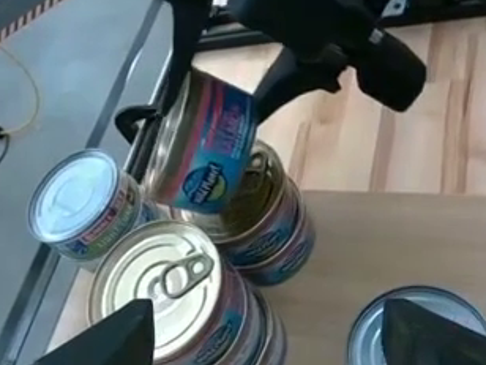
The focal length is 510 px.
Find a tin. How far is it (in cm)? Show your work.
Pixel: (199, 157)
Endpoints: (179, 208), (227, 84)
Apparent span = √((227 − 179)² + (208 − 84)²) = 133 px
Physical span ≈ 7.6 cm
Distance = focal length × physical span / apparent span = 510 × 7.6 / 133 = 29.1 cm
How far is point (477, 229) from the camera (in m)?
0.344
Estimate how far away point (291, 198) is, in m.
0.352
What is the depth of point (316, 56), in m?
0.232
